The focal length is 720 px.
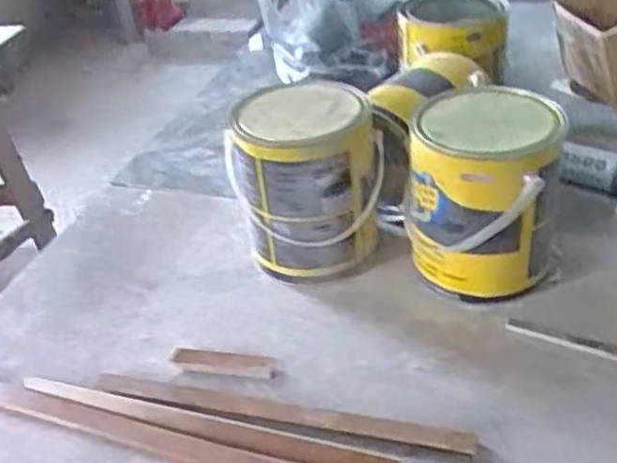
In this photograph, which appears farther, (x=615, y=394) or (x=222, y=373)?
(x=222, y=373)

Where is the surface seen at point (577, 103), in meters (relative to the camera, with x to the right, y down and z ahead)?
(0.387, -0.184, 1.033)

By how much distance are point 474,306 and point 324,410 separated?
0.197m

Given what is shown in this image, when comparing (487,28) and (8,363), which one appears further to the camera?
(487,28)

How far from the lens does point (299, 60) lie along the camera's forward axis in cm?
107.7

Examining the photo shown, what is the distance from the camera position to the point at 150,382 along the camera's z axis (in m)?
0.672

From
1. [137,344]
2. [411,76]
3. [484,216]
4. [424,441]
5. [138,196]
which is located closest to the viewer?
[424,441]

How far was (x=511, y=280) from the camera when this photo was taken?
68.8cm

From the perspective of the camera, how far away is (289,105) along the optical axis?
28.33 inches

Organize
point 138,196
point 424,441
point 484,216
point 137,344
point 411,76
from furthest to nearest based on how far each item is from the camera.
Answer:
1. point 138,196
2. point 411,76
3. point 137,344
4. point 484,216
5. point 424,441

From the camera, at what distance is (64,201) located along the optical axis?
2712 mm

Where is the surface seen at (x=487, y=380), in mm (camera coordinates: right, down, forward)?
(160, 134, 643)

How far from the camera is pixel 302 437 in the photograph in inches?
23.74

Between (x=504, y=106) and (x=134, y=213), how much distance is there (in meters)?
0.496

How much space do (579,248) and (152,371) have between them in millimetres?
462

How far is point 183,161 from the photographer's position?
102.9cm

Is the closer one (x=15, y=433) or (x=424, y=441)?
(x=424, y=441)

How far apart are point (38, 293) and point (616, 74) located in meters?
0.747

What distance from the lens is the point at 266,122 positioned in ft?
2.315

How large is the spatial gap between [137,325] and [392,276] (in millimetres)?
273

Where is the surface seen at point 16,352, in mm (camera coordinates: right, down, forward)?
(-301, 125, 742)

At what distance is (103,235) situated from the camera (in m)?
0.910

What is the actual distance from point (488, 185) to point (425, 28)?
326mm
